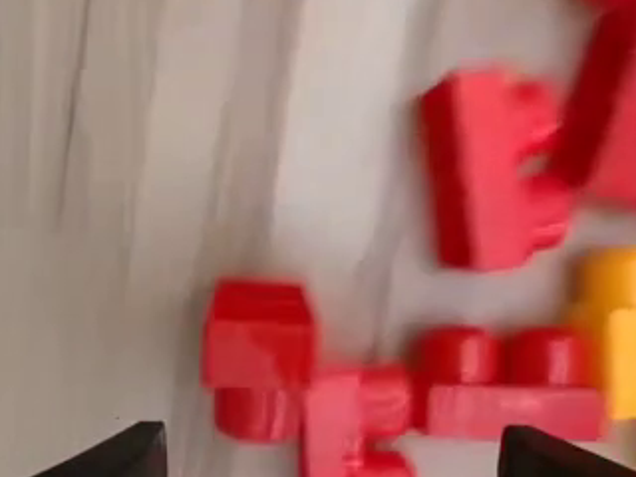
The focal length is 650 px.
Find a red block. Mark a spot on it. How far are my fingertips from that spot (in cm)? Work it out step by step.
Where the fingertips would meet: at (343, 444), depth ≈ 10.9 cm
Red block: at (487, 112), depth ≈ 19.9 cm
Forward = object depth − fingertip depth = 19.9 − 10.9 = 9.0 cm
Right of the fingertips ≈ 5.4 cm
Down from the fingertips ≈ -8.8 cm
Straight-line distance = √(forward² + right² + down²) = √(9.0² + 5.4² + (-8.8)²) = 13.7 cm
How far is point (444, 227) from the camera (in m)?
0.220
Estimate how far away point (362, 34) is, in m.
0.225
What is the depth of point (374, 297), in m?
0.238
